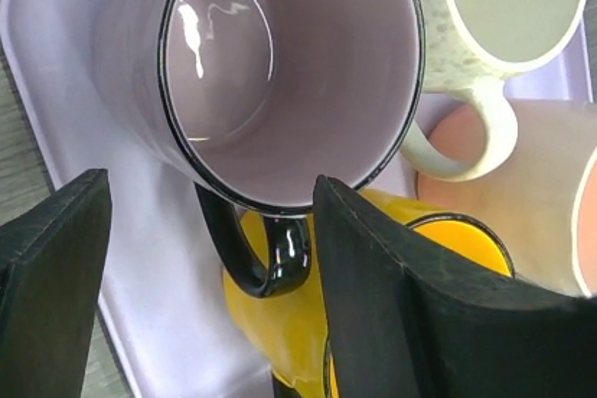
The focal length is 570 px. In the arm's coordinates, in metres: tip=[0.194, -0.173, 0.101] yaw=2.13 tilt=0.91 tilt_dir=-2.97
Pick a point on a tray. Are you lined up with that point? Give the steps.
Tray: at (196, 377)
Spot straight below the gripper: (210, 184)
Offset right in the image ≈ 0.037 m (measured in the arm's xy plane; from this camera angle, the point appears left of the landing spot)
Offset up in the image ≈ -0.103 m
Image right, in the arm's axes = (cos(yaw), sin(yaw)) = (cos(2.13), sin(2.13)) = (-0.531, 0.848)
Image up, in the arm's axes = (-sin(yaw), cos(yaw)) = (-0.848, -0.531)
Move = offset right × image right + offset up × image up = 0.037 × (-0.531, 0.848) + (-0.103) × (-0.848, -0.531) = (0.068, 0.086) m
New position = tip + move = (0.194, -0.173) + (0.068, 0.086) = (0.262, -0.087) m
Distance to move = √(0.068² + 0.086²) = 0.110 m
Lined up (within 0.02 m)? 0.110 ≥ 0.02, so no
